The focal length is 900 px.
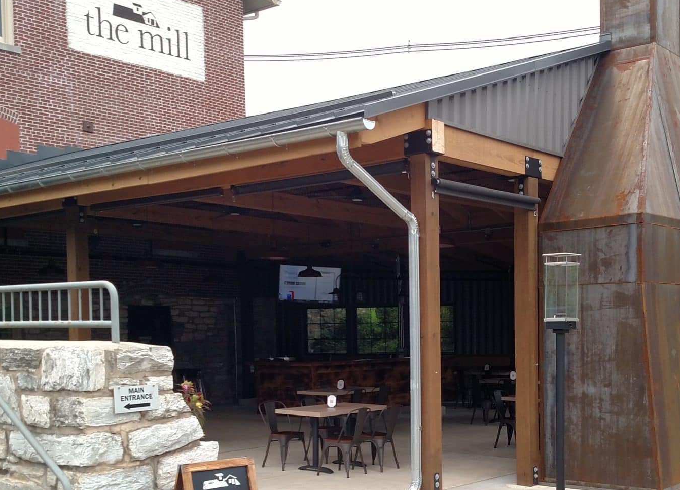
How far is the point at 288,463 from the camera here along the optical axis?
9932mm

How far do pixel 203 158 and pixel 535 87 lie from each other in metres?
3.17

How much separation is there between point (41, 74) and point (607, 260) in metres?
11.2

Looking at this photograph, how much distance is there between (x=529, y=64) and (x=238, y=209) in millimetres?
4433

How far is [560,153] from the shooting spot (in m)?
8.59

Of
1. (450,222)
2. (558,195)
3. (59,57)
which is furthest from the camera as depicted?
(59,57)

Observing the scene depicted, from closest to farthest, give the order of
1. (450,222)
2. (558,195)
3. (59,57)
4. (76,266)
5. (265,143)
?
(265,143)
(558,195)
(76,266)
(450,222)
(59,57)

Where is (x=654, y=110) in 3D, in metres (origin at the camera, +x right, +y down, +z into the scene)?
(2.97, -1.27, 8.46)

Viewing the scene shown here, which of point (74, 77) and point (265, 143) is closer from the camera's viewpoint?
point (265, 143)

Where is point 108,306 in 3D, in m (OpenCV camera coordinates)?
(-3.42, 0.91, 13.33)

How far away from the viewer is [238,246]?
14836 millimetres

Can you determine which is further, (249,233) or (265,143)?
(249,233)

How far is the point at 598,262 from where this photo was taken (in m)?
7.90

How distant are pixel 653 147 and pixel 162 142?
4.73m

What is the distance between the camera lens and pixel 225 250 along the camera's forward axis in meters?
16.6

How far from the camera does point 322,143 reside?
256 inches

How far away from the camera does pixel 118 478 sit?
15.3 ft

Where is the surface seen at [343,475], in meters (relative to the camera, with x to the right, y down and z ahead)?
(0.04, 2.35, 9.04)

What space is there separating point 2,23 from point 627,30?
1067cm

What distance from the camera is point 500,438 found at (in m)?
11.7

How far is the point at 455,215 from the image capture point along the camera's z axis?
1166 centimetres

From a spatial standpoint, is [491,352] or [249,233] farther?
[491,352]

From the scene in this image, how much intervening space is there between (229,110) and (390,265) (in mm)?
4939
